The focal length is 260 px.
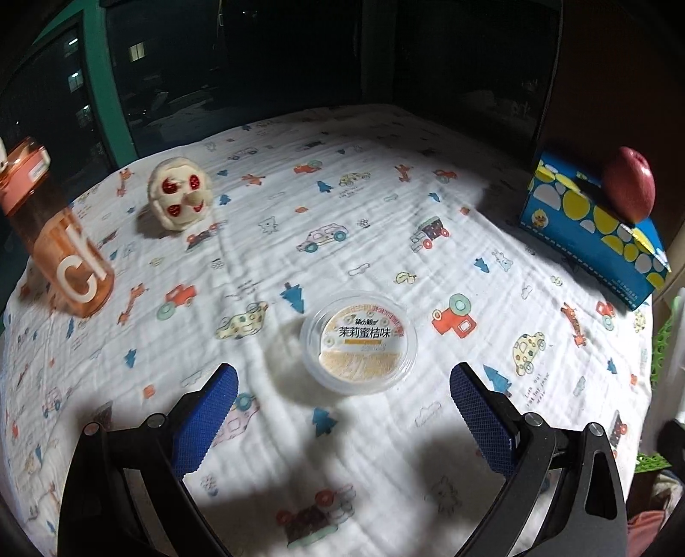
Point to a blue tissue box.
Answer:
(600,232)

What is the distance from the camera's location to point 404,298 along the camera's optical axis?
0.693ft

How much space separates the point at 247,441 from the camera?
0.474 ft

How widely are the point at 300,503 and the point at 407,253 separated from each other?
0.22m

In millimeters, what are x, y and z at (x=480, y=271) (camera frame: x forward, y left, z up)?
(228, -133, 20)

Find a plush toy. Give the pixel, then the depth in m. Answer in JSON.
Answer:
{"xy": [181, 193], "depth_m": 0.233}

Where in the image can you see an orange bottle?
[60,240]

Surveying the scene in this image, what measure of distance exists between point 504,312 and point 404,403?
122 millimetres

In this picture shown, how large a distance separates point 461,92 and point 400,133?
0.23 metres

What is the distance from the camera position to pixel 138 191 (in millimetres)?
329

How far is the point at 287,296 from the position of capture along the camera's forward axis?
0.21 m

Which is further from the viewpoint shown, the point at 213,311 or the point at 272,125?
the point at 272,125

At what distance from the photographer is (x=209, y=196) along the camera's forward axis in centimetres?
27.7

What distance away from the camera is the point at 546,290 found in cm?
20.9

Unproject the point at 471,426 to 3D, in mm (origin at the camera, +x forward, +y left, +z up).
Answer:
(87, -52, -54)

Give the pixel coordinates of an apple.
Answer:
(629, 184)

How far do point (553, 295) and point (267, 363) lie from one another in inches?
10.85

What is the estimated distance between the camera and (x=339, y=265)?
23.4 centimetres

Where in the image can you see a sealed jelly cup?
[358,341]

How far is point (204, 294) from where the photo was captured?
0.709 feet

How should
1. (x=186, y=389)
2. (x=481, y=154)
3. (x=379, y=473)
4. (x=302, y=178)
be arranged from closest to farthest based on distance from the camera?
1. (x=379, y=473)
2. (x=186, y=389)
3. (x=302, y=178)
4. (x=481, y=154)

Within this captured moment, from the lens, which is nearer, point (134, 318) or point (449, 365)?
point (449, 365)
